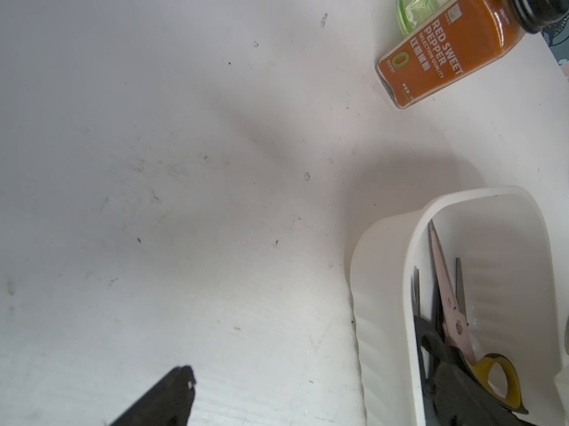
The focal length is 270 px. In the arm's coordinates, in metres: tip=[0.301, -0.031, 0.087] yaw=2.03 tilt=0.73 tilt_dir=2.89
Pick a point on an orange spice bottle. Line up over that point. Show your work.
Orange spice bottle: at (480, 25)
Going straight down, the gripper lands at: (251, 322)
Offset right in the image: about 0.107 m
Offset up in the image: about 0.161 m
Image right, in the arm's axes = (cos(yaw), sin(yaw)) = (cos(2.03), sin(2.03)) = (-0.443, 0.896)
Image up, in the arm's axes = (-sin(yaw), cos(yaw)) = (-0.896, -0.443)
Move = offset right * image right + offset up * image up = 0.107 * (-0.443, 0.896) + 0.161 * (-0.896, -0.443) = (-0.192, 0.025) m
New position = tip + move = (0.301, -0.031) + (-0.192, 0.025) = (0.109, -0.006) m
Length of the move = sqrt((-0.192)^2 + 0.025^2) = 0.194 m
Lined up to begin with (within 0.02 m)? 0.194 >= 0.02, so no
